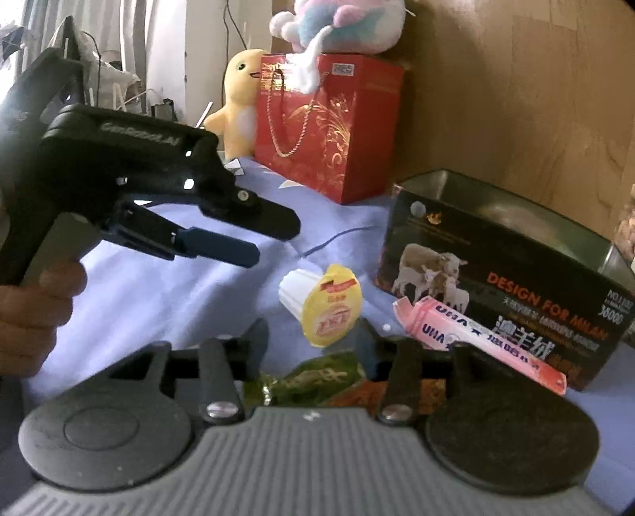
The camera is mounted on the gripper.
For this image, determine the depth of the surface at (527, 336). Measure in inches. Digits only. 5.6
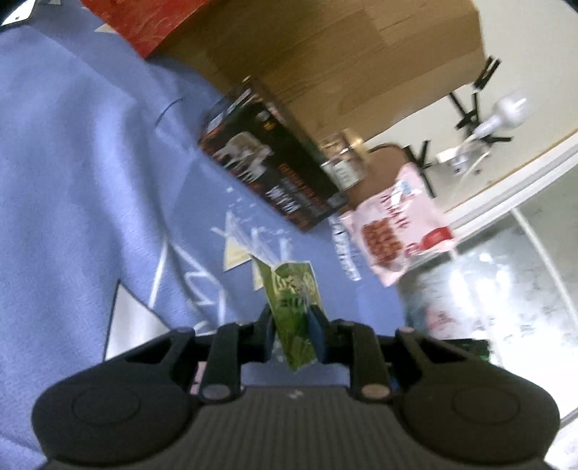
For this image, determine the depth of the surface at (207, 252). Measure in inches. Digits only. 7.7
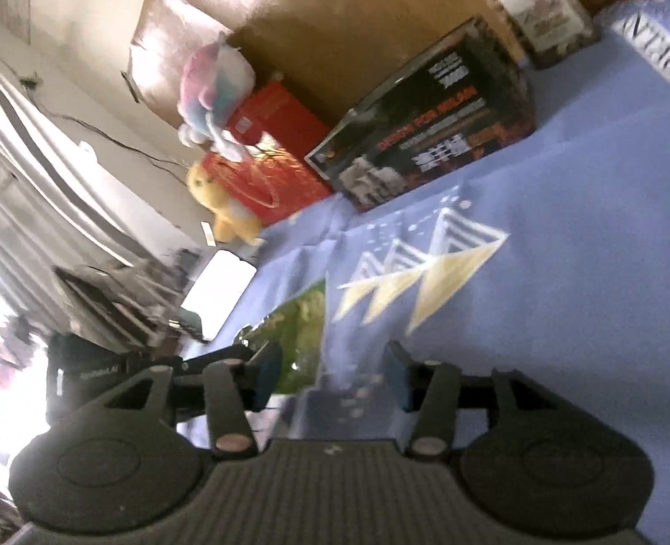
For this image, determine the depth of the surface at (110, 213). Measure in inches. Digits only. 34.5
